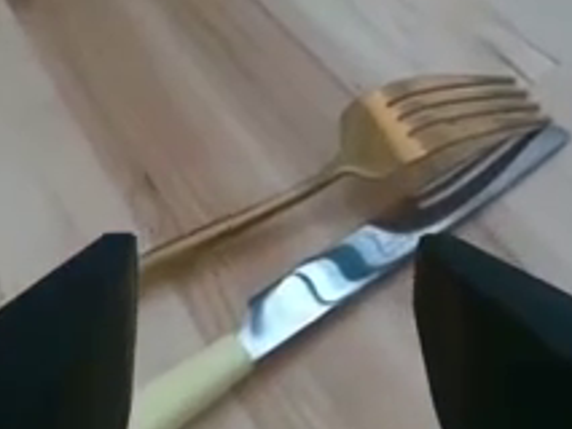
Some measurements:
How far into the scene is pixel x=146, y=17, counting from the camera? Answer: 0.311 m from the camera.
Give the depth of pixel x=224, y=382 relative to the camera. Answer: I'd say 0.224 m.
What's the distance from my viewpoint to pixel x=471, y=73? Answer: That's 0.266 m.
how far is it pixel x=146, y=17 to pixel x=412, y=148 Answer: Somewhere around 0.125 m.
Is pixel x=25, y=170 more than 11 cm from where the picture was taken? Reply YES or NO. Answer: YES
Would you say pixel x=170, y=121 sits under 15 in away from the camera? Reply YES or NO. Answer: YES
